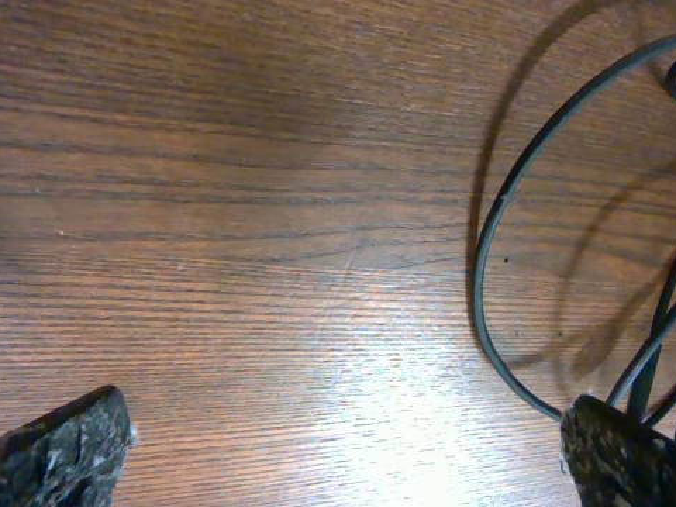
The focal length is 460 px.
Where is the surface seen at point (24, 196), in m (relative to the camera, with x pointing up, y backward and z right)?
(0.013, -0.108, -0.072)

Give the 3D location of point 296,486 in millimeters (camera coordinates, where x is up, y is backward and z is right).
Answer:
(-80, -157, -14)

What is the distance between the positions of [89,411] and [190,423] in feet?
0.196

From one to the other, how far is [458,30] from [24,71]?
0.110 metres

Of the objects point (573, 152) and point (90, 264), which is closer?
point (90, 264)

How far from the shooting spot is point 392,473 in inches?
6.70

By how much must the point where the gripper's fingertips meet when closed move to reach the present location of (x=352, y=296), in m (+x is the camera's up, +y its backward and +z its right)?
(0.021, -0.048, 0.002)

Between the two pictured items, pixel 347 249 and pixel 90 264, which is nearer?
pixel 90 264

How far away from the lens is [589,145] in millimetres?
158

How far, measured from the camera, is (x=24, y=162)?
10.6 centimetres

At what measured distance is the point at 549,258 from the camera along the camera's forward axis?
0.167 metres

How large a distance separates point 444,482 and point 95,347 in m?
0.139

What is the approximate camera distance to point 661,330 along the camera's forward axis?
0.639ft

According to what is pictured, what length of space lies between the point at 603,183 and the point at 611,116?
0.024 meters

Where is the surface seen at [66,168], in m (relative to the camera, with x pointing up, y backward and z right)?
(0.020, -0.109, -0.063)

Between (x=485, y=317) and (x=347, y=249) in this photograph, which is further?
(x=485, y=317)

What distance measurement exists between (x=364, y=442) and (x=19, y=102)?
141mm

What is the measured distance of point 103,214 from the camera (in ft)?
0.375

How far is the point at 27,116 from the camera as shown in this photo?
104 millimetres

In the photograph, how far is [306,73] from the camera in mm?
121

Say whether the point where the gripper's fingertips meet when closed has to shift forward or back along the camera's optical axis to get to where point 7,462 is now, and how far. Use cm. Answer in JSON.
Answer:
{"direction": "back", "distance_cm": 3.1}

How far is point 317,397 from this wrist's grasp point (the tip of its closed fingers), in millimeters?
57

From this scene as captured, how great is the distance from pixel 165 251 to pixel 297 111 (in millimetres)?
51

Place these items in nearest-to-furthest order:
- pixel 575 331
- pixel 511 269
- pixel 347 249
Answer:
pixel 347 249, pixel 511 269, pixel 575 331

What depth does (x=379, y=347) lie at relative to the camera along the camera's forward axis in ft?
0.499

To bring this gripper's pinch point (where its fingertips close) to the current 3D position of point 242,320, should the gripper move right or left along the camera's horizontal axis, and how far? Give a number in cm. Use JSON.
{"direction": "left", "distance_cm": 3.1}

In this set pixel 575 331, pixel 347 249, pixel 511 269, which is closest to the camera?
pixel 347 249
